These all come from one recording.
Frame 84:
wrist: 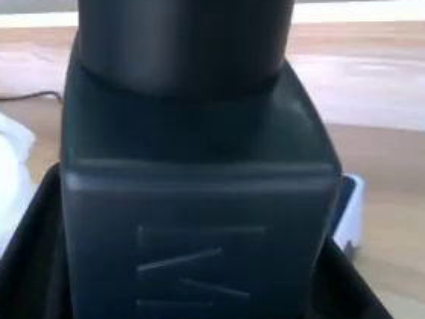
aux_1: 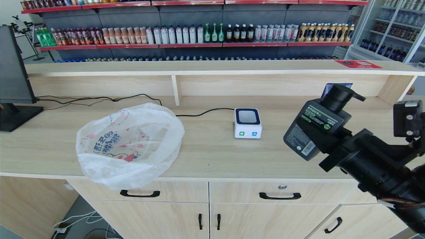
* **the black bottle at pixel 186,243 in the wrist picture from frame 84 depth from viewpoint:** 6.6 cm
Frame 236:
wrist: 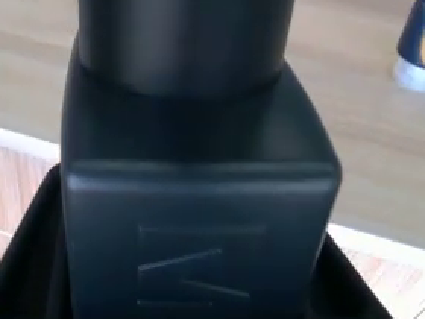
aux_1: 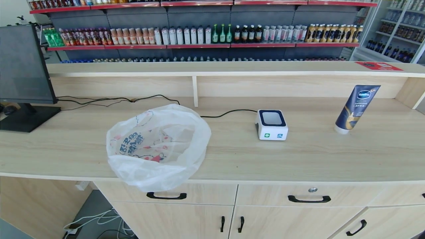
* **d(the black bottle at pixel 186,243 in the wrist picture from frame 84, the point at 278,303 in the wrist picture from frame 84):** 1.9 cm
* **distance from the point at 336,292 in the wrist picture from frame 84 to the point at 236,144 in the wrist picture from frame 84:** 4.3 cm
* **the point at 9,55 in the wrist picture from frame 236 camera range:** 47.3 cm
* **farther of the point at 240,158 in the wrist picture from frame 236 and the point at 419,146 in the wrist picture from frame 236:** the point at 419,146 in the wrist picture from frame 236
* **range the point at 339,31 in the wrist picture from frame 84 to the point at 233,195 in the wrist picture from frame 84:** 57.6 cm
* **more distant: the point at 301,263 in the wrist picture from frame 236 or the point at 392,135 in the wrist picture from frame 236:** the point at 392,135 in the wrist picture from frame 236
